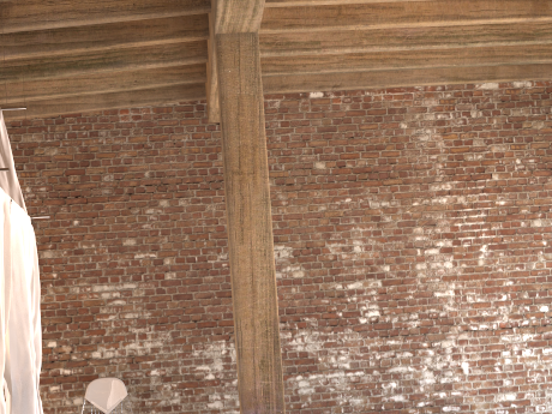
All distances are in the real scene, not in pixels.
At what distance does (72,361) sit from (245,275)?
9.93 ft

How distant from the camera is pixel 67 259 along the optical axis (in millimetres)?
9526

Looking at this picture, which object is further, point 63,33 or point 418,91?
point 418,91

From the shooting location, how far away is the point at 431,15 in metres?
8.24

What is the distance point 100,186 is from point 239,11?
3.29 metres

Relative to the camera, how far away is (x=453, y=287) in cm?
976

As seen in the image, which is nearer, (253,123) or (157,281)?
(253,123)

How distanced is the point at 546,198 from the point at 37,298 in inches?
194

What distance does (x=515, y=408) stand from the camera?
31.6ft

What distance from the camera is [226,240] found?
31.7 ft

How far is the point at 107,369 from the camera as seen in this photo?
9.40 metres

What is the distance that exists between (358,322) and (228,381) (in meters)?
1.30

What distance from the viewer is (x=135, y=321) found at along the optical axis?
9.49 m

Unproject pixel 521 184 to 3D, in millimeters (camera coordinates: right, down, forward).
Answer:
(2304, -209, 9977)

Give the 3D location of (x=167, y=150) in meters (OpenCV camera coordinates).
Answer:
(-0.99, -0.51, 9.76)

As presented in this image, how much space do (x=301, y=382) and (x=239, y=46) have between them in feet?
11.6

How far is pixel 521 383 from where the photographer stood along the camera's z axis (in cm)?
968

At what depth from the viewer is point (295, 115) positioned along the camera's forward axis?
9.91 m

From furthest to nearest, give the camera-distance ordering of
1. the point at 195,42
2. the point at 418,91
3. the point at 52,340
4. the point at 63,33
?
the point at 418,91 → the point at 52,340 → the point at 195,42 → the point at 63,33

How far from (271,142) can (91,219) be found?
5.85ft

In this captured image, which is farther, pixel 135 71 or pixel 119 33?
pixel 135 71

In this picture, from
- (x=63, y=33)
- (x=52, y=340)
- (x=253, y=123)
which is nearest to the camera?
(x=253, y=123)

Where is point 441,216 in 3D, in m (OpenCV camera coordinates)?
(1.54, 0.09, 9.86)
